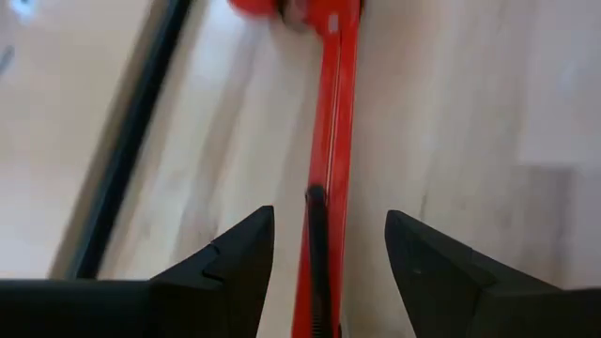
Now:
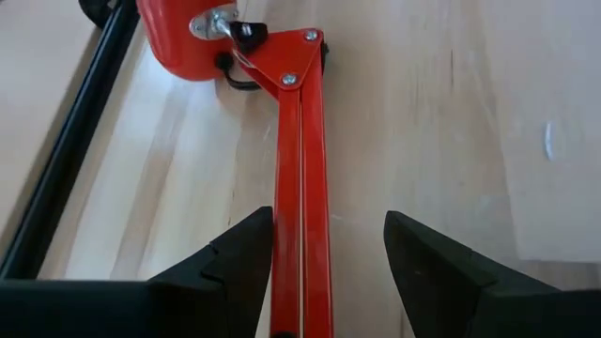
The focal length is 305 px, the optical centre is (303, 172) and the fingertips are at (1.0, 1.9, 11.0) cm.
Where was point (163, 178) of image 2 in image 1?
[231, 126]
